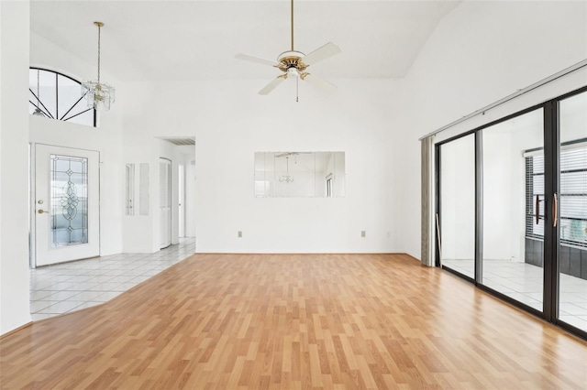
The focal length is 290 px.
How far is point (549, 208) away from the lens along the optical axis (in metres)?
2.72

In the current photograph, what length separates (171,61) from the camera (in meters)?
5.43

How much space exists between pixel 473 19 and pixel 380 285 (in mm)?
3560

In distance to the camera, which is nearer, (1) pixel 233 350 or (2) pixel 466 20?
(1) pixel 233 350

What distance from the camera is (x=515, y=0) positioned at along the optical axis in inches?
116

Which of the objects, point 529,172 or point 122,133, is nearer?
point 529,172

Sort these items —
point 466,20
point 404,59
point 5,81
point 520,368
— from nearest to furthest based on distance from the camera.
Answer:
point 520,368
point 5,81
point 466,20
point 404,59

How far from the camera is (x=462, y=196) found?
4.88 m

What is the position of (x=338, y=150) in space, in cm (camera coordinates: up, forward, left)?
(92, 606, -94)

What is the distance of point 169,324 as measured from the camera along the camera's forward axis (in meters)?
2.68

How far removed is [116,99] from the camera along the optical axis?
20.0 feet

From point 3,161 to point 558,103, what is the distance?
16.1 ft

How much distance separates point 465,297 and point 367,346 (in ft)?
6.06

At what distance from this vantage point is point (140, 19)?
431 centimetres

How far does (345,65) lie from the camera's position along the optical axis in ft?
18.2

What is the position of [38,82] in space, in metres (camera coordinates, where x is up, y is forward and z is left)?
(1.91, 4.99, 4.35)

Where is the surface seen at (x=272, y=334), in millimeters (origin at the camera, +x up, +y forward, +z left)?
(-1177, 2463, 174)

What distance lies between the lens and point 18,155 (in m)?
2.67

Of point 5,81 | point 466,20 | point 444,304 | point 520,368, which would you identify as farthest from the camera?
point 466,20

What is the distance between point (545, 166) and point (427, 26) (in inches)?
116

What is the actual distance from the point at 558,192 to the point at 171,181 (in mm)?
7021

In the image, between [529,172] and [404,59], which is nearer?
[529,172]

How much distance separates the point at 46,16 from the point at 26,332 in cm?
433
